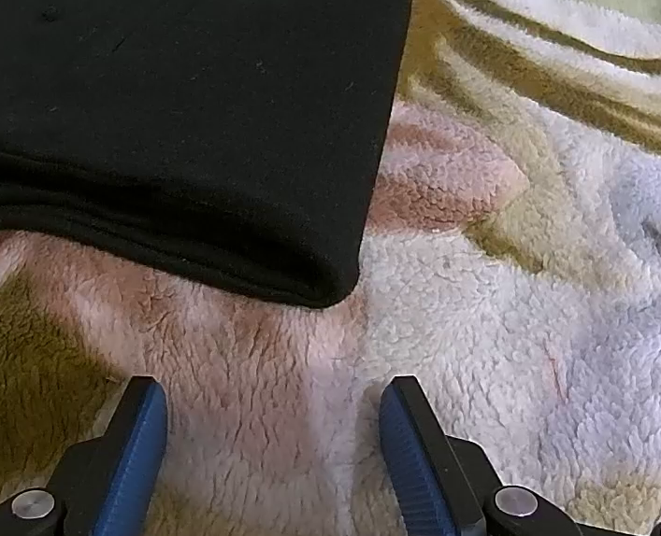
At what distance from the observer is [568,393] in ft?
0.399

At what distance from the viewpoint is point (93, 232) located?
0.140m

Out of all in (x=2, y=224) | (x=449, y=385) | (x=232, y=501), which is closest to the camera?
(x=232, y=501)

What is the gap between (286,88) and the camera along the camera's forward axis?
0.148m

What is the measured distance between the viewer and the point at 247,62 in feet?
0.508

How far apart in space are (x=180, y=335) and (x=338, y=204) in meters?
0.048

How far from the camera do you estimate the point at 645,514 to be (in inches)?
3.90

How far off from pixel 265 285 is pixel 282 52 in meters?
0.071

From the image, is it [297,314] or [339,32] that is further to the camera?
[339,32]

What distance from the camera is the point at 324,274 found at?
126 mm

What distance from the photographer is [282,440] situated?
0.115 meters

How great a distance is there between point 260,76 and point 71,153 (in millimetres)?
55

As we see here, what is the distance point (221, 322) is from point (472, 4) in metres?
0.204

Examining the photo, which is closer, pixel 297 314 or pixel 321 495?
pixel 321 495

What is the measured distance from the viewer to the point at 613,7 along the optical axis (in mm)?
266

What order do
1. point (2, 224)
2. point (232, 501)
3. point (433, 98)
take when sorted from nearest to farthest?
point (232, 501), point (2, 224), point (433, 98)

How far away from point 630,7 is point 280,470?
0.305m

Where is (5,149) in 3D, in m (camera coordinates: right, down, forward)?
(-0.087, -0.032, 0.135)

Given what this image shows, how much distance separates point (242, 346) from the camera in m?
0.130

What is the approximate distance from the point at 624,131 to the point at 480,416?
13.0 cm

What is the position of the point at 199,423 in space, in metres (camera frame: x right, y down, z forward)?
(-0.027, 0.033, 0.116)

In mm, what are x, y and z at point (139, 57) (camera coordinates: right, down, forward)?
(-56, -63, 157)

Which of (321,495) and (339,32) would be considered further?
(339,32)
